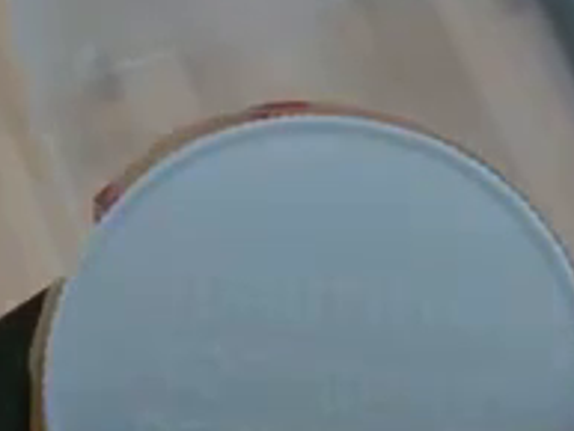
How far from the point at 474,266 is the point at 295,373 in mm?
17

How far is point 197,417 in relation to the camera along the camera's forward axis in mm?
78

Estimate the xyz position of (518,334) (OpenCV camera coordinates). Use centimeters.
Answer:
(1.9, 1.0, 8.1)

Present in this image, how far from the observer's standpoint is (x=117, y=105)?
30.7 cm

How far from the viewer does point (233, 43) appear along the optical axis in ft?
1.052

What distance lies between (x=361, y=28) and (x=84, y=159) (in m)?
0.106

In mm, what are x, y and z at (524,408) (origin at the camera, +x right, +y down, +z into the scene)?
(19, 15, 80)

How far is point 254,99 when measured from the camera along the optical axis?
317mm

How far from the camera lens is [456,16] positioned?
13.37 inches

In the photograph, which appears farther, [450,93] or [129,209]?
[450,93]

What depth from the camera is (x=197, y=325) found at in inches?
3.11

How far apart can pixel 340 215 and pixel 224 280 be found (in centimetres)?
1.1

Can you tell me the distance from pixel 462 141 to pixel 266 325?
10.18 inches

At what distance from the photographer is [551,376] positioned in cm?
8.0

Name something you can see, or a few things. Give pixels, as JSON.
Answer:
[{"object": "clear bin", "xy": [462, 28]}]

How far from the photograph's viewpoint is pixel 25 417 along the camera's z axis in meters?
0.076
